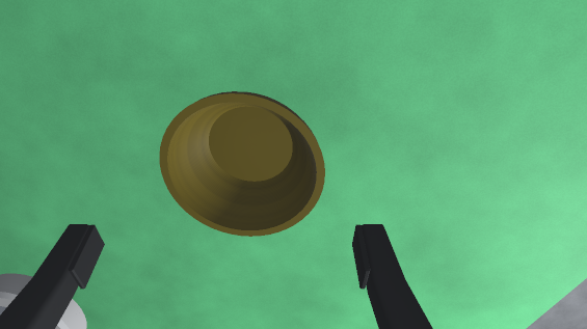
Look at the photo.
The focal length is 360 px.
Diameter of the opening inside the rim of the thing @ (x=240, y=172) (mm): 73
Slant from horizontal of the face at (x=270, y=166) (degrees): 0
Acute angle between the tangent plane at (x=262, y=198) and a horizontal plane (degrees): 59
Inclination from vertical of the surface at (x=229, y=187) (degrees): 34
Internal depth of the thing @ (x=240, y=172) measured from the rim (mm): 27
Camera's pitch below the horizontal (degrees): 58
